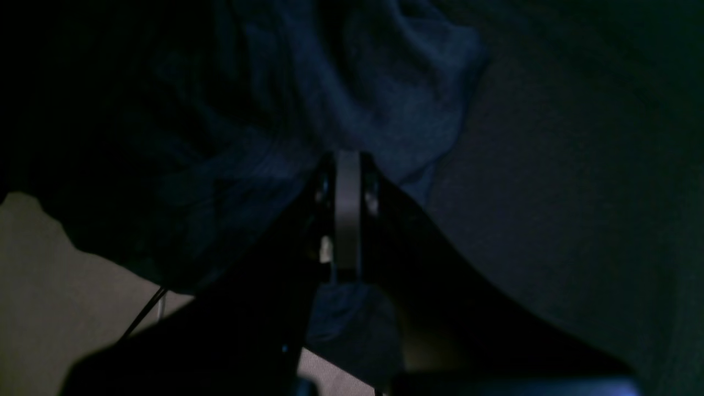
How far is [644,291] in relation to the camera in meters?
0.216

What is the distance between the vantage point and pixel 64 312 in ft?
3.545

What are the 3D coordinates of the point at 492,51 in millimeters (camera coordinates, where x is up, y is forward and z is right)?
(91, 186, 87)

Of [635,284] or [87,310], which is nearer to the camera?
[635,284]

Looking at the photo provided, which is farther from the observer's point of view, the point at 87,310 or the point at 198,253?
the point at 87,310

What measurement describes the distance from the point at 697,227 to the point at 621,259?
0.059 metres

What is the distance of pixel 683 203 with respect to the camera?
206 millimetres

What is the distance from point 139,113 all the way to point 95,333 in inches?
52.98

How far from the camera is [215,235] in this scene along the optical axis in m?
0.179

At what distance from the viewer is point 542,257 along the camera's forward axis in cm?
20.9

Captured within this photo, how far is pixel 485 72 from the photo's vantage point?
0.189 metres

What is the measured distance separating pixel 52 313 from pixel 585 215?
1.584 meters

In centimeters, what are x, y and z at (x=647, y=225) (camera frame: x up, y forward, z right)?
(-1.9, 20.8, 20.6)

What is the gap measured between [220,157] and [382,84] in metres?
0.103

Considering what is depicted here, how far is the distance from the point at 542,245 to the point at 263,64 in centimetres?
21.4

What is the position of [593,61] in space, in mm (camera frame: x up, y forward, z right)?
(87, 189, 153)

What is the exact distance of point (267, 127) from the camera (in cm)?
17.5

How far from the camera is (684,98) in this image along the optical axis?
7.65 inches

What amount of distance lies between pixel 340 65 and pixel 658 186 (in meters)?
0.229

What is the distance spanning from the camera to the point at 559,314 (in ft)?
0.709
